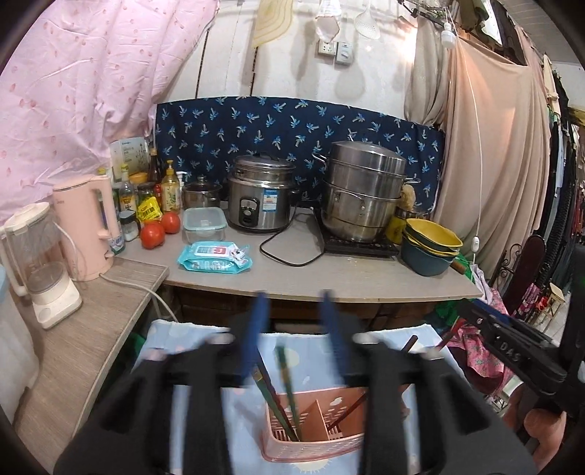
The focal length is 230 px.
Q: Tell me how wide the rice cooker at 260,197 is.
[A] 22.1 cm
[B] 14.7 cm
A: A
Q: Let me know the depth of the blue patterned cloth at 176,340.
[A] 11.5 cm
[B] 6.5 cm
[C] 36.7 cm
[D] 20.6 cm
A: C
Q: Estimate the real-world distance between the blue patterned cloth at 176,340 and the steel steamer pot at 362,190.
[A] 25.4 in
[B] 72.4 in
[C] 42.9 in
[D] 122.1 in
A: A
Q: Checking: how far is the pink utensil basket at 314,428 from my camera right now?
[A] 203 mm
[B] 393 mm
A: A
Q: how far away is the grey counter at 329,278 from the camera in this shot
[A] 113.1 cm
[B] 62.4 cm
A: B
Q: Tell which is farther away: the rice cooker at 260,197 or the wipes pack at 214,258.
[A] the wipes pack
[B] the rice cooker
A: B
